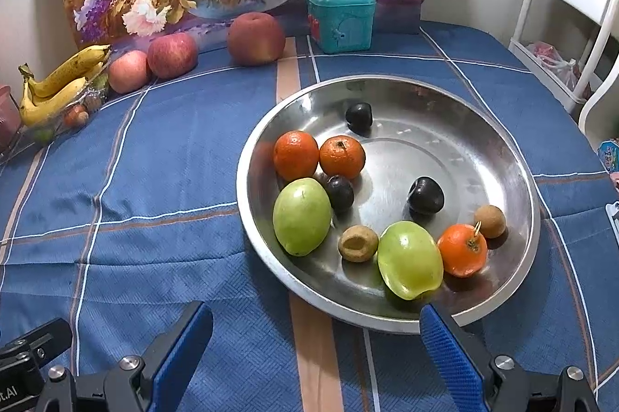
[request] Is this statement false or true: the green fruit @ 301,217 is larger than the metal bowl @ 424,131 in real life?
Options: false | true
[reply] false
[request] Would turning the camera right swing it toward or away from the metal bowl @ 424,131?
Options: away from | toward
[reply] toward
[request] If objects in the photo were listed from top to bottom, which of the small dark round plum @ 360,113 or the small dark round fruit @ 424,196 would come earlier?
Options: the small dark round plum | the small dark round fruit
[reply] the small dark round plum
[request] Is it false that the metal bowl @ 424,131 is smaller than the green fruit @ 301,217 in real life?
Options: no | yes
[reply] yes
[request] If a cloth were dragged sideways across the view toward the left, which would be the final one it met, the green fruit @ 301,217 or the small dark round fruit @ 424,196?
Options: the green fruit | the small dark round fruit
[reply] the green fruit
